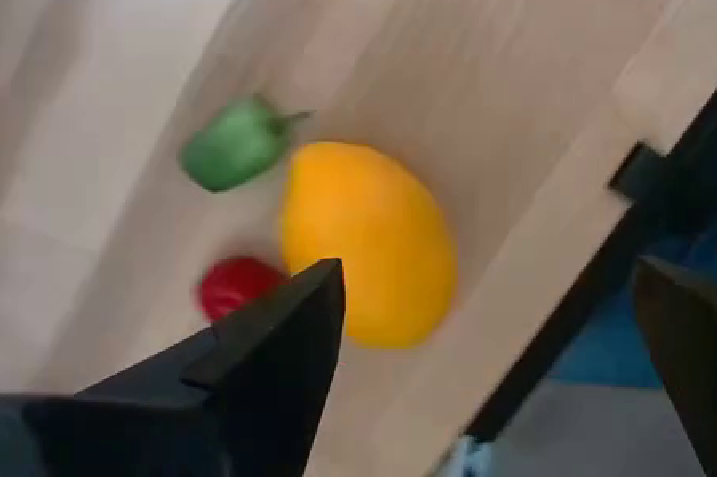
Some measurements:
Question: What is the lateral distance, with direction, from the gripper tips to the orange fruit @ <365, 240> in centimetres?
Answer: 3.1 left

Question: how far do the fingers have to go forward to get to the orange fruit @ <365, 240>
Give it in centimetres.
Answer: 4.2

